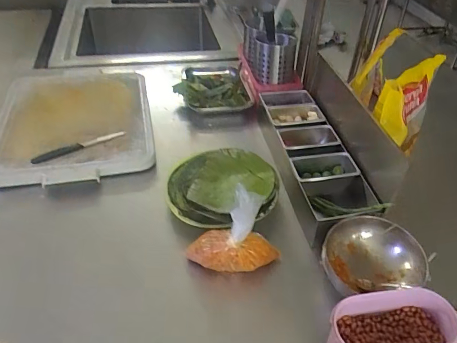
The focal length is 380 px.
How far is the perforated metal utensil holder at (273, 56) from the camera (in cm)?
109.9
